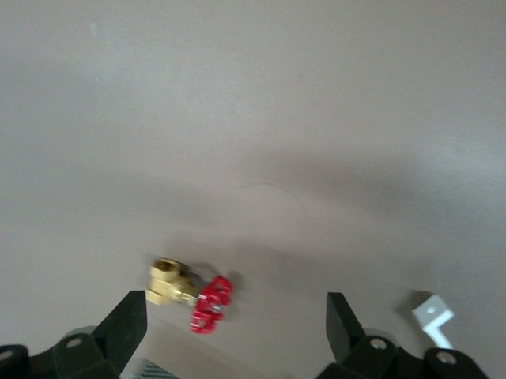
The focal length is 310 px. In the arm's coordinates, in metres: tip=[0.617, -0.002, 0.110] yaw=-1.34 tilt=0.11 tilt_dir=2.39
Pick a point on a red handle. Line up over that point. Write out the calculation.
Red handle: at (210, 302)
Spot straight below the gripper: (256, 242)
Offset right in the image ≈ -0.033 m
Offset up in the image ≈ -0.036 m
Image right, in the arm's axes = (cos(yaw), sin(yaw)) = (cos(-1.34), sin(-1.34)) = (0.229, -0.973)
Image up, in the arm's axes = (-sin(yaw), cos(yaw)) = (0.973, 0.229)
Move = offset right · image right + offset up · image up = -0.033 · (0.229, -0.973) + (-0.036) · (0.973, 0.229) = (-0.043, 0.024) m
Goal = tip + move = (0.617, -0.002) + (-0.043, 0.024) = (0.574, 0.022) m
Length of the move = √((-0.043)² + 0.024²) = 0.049 m
Lined up before moving (within 0.02 m)? 0.049 ≥ 0.02, so no
